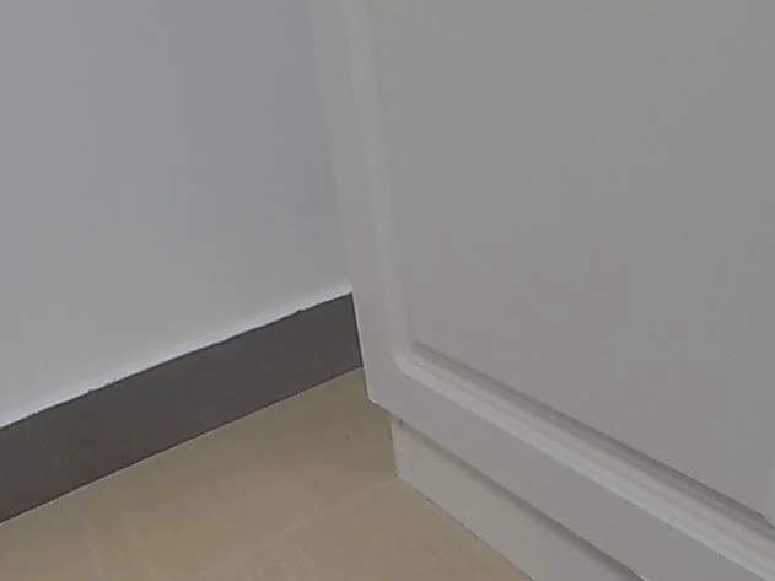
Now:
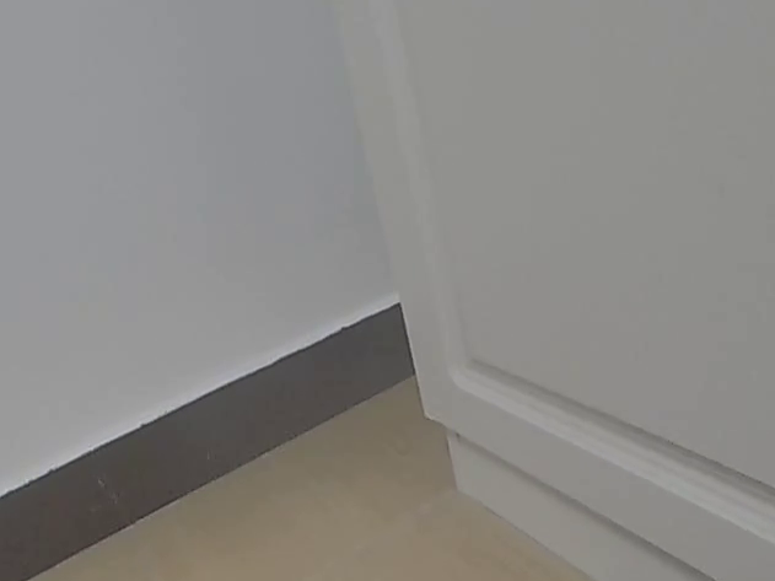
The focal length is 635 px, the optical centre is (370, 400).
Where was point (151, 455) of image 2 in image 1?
[98, 422]
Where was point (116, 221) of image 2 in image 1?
[80, 185]
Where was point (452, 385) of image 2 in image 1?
[395, 368]
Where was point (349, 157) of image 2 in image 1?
[319, 142]
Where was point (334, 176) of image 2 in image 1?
[302, 159]
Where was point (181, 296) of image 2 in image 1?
[139, 265]
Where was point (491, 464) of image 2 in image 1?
[431, 452]
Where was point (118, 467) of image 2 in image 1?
[64, 432]
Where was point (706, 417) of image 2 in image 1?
[636, 408]
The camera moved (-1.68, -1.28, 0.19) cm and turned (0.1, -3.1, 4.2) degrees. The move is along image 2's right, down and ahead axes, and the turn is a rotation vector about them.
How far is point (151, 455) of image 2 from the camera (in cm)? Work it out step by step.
In image 1: (98, 422)
Lens distortion: too large to triangulate
Depth ≈ 61.0 cm
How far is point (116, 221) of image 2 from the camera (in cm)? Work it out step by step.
In image 1: (80, 185)
Lens distortion: too large to triangulate
Depth ≈ 52.7 cm
